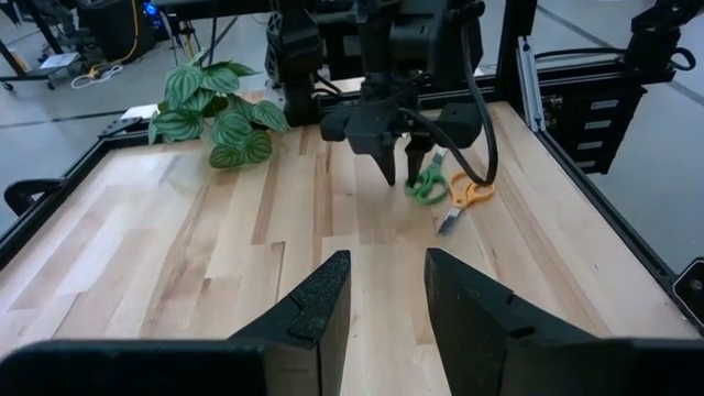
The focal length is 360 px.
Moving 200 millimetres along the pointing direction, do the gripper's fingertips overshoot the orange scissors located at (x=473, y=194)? no
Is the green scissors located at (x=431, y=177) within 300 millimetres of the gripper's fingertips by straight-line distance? no
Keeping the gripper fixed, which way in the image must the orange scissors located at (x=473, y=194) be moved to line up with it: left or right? left
